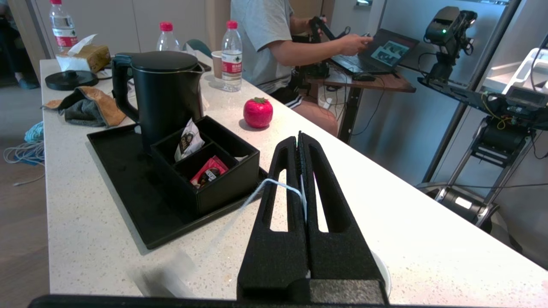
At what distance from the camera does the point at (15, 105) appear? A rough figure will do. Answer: 2.5m.
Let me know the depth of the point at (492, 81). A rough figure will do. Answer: 1.3m.
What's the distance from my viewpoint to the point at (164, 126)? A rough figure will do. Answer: 0.5m.
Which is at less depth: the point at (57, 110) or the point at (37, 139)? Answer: The point at (57, 110).
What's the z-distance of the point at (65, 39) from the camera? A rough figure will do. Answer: 1.0m.
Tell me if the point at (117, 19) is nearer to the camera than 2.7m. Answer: Yes.
